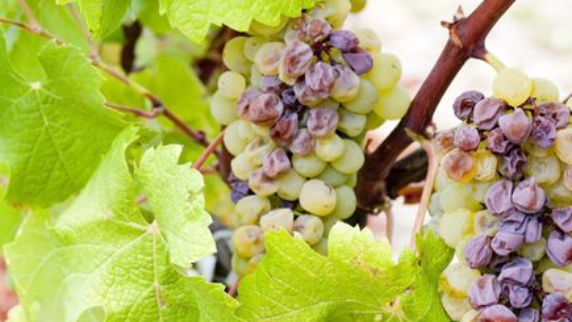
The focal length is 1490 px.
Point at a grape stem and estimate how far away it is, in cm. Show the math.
Pixel: (425, 189)
Endpoints: (413, 249), (430, 142)
Size in the image = sqrt((430 - 413)**2 + (249 - 142)**2) = 108 px
Real size ~ 4.8 cm
Distance from the camera = focal length * real size / size in the image = 1490 * 4.8 / 108 = 66.2 cm
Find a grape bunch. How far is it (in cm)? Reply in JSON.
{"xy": [527, 237], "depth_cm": 59.6}
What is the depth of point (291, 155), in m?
0.662
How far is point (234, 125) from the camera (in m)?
0.678
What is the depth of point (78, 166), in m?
0.734
